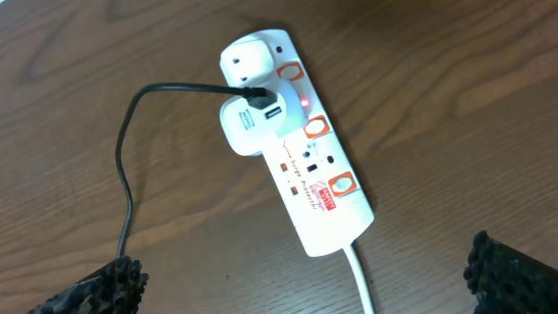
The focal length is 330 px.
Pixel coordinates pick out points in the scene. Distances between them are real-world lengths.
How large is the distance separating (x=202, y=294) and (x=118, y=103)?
220 mm

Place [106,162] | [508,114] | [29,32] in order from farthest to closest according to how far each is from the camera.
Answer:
1. [29,32]
2. [106,162]
3. [508,114]

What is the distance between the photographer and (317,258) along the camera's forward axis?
0.30m

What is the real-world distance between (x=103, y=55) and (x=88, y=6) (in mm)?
63

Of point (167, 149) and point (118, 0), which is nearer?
point (167, 149)

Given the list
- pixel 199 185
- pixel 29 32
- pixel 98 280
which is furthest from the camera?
pixel 29 32

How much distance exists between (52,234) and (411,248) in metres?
0.38

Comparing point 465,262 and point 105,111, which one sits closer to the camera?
point 465,262

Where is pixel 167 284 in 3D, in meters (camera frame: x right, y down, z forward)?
(-0.113, 0.130, 0.341)

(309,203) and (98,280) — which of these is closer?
(98,280)

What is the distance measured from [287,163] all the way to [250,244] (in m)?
0.09

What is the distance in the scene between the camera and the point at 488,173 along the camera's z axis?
10.62 inches

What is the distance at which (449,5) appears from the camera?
0.28m

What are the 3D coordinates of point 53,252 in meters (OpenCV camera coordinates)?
(-0.253, 0.107, 0.379)

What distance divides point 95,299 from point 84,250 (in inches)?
13.55

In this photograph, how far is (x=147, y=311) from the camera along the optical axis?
0.34 metres

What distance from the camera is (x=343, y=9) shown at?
0.31 m

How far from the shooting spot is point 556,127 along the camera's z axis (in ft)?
0.84

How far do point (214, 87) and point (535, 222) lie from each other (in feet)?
0.89

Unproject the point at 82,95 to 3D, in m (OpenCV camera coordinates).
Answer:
(-0.221, -0.070, 0.378)

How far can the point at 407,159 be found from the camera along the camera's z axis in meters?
0.29

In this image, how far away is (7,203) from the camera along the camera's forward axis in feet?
1.31

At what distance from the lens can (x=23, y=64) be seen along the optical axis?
402 mm
